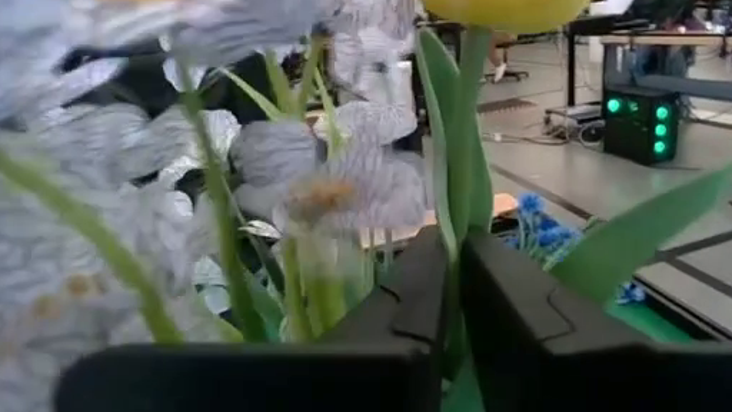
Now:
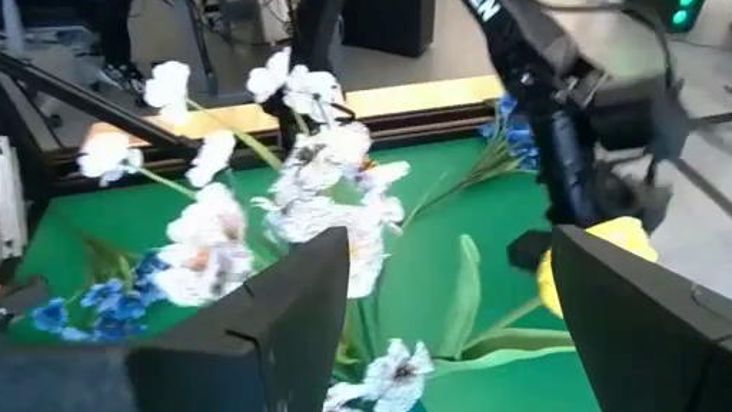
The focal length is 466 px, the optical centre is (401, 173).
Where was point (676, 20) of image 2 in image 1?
[657, 150]
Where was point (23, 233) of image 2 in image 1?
out of view
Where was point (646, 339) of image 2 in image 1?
on the gripper
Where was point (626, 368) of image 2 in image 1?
on the gripper
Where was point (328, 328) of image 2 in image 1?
on the gripper
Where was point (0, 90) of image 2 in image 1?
out of view
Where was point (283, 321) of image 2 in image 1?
on the gripper
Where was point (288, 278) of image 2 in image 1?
on the gripper
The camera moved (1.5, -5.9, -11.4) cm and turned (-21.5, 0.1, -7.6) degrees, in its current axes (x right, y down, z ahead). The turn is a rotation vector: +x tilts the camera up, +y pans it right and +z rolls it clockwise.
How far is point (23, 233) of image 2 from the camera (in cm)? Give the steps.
In image 1: out of view, so can't triangulate
Depth by eye ≈ 58.6 cm
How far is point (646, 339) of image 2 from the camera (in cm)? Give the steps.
In image 1: it moves with the camera, so can't triangulate
Depth by eye ≈ 7.1 cm
